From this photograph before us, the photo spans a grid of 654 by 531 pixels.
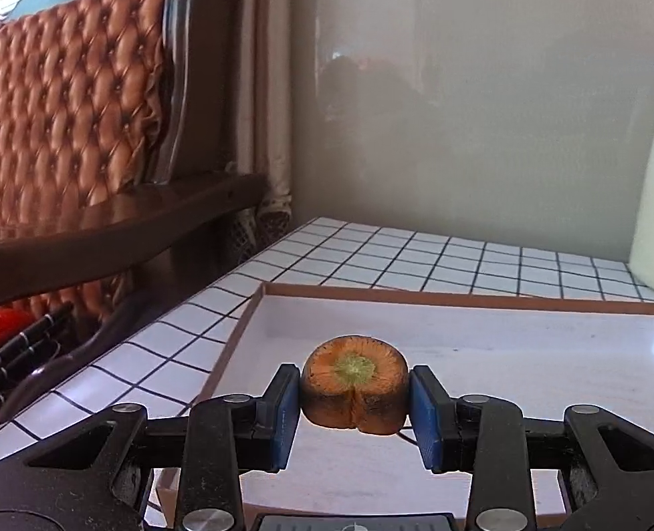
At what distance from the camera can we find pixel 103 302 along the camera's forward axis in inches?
23.80

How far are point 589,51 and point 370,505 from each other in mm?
604

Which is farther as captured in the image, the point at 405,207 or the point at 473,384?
the point at 405,207

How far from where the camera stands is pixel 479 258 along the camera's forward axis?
0.581 metres

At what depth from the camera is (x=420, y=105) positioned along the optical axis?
664 millimetres

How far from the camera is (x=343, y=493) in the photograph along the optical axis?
24.4cm

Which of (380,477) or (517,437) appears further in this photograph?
(380,477)

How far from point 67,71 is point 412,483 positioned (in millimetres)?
699

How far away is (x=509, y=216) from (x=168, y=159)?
1.507ft

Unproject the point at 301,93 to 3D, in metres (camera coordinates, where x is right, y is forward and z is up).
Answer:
(-0.040, 0.724, 0.259)

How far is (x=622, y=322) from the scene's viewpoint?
1.168 feet

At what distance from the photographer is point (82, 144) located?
2.011 ft

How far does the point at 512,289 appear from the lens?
50.2 cm

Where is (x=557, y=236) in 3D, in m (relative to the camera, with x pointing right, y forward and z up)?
(0.317, 0.639, 0.040)

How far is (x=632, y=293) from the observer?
1.593 feet

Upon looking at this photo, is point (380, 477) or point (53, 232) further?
point (53, 232)

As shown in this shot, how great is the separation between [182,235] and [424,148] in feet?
1.166

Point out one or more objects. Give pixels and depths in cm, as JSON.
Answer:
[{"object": "wooden armchair", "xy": [42, 170], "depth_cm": 64.5}]
